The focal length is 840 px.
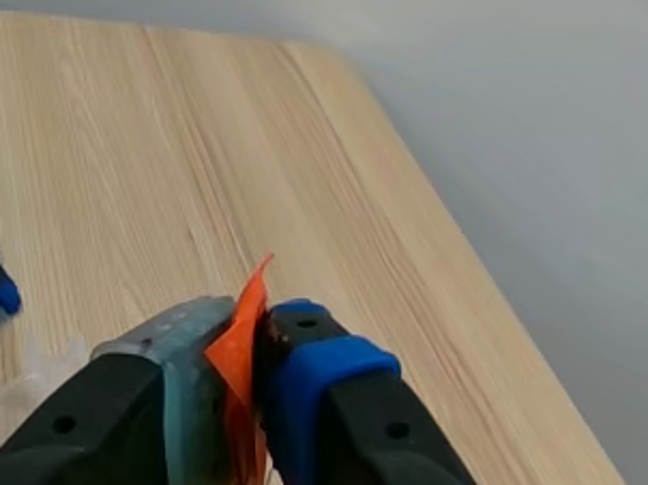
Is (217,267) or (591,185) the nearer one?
(217,267)

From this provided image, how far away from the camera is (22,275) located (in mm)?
573

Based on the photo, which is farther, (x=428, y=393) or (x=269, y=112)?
(x=269, y=112)

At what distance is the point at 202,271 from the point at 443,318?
194mm

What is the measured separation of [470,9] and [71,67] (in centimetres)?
40.6

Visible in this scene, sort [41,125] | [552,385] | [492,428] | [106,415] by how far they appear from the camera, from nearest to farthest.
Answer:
1. [106,415]
2. [492,428]
3. [552,385]
4. [41,125]

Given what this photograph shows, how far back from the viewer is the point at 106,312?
1.875 ft

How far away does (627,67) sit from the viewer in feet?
2.888

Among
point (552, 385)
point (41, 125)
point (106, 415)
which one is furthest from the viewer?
point (41, 125)

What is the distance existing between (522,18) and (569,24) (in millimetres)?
48

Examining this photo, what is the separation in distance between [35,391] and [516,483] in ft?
1.053

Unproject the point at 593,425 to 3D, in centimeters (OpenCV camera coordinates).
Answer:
(38.1, 26.0, 116.6)

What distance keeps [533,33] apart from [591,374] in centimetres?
47.7

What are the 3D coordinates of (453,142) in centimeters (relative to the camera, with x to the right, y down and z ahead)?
(14.9, -11.3, 98.0)

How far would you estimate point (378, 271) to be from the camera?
691 mm

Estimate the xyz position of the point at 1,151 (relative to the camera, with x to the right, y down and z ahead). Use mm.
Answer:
(-250, -70, 661)

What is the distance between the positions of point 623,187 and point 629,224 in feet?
0.166

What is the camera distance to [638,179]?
37.23 inches

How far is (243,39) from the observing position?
0.910m

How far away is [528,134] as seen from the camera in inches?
37.41

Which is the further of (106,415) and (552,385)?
(552,385)

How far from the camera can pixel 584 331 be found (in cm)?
108.0

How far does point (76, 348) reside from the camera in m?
0.540
